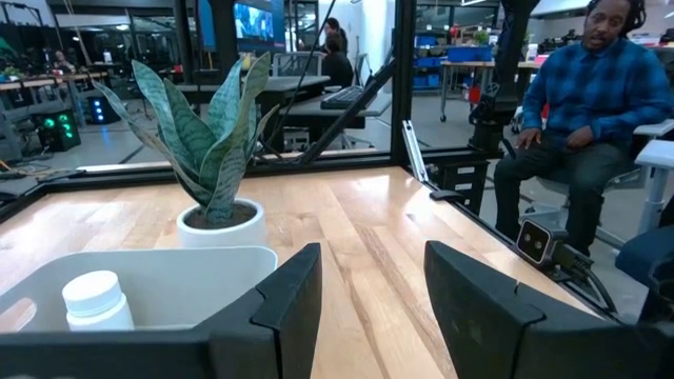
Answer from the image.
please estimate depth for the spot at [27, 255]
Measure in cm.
44.1 cm.

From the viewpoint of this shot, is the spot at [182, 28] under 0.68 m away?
No.

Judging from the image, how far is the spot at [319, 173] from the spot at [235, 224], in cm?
39.2 cm.

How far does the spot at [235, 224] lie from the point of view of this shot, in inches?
14.7 in.

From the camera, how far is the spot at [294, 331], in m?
0.069 m.

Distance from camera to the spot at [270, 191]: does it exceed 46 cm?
Yes.

